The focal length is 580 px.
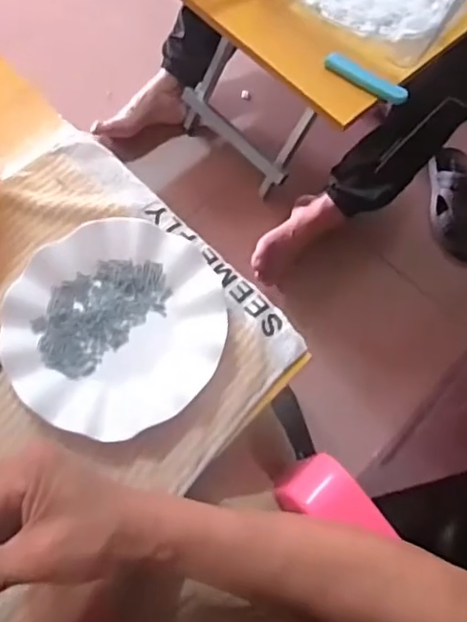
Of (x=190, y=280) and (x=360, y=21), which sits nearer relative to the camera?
(x=190, y=280)

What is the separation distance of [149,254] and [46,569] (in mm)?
266

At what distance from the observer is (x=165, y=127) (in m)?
1.205

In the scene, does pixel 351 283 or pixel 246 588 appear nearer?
pixel 246 588

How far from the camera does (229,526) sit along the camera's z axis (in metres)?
0.388

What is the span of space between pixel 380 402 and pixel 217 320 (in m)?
0.649

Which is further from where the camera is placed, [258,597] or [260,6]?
[260,6]

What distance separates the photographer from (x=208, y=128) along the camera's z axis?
1.184m

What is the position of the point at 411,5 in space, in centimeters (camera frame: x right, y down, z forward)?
(21.8, -37.6, 66.6)

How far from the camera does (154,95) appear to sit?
113.9cm

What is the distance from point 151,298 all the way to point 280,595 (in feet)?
0.823

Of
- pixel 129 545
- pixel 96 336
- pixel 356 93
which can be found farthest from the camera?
pixel 356 93

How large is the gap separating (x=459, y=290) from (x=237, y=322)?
75.5cm

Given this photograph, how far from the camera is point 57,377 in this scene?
0.483 meters

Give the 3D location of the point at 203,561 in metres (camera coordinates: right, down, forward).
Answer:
(-0.019, 0.152, 0.380)

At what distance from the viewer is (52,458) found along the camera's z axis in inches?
14.23

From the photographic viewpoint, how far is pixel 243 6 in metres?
0.662

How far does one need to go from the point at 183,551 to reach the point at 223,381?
0.496 ft

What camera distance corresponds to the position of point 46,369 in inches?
19.00

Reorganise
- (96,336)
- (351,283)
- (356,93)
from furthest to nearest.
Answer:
(351,283)
(356,93)
(96,336)

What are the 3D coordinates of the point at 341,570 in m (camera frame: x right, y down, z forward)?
(0.069, 0.163, 0.394)

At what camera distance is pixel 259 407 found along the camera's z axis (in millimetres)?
492

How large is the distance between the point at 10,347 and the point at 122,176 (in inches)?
7.84
